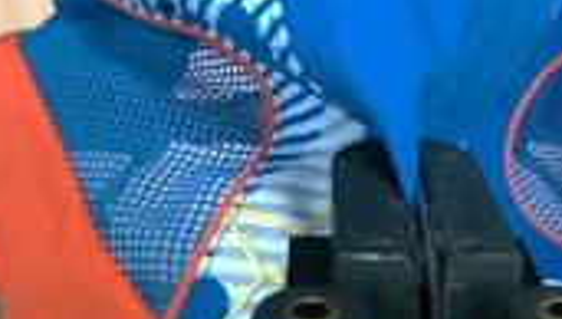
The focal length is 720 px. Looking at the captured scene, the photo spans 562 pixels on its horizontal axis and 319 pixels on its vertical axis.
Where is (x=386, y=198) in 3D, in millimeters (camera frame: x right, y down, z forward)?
(14, 5, 92)

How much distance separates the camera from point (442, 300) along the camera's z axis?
78mm

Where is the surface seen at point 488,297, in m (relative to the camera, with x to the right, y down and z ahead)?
(0.023, 0.015, 0.076)

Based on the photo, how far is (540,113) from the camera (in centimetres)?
13.8

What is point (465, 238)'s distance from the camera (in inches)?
3.11

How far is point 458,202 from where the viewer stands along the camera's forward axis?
0.286 feet

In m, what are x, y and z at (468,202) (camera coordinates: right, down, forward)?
(0.023, 0.005, 0.087)

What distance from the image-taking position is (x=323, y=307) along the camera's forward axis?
7.2cm

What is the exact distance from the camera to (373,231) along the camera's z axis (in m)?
0.084

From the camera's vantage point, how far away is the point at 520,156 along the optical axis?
0.136 metres

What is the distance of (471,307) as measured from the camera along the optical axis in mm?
77

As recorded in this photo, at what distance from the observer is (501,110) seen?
134mm
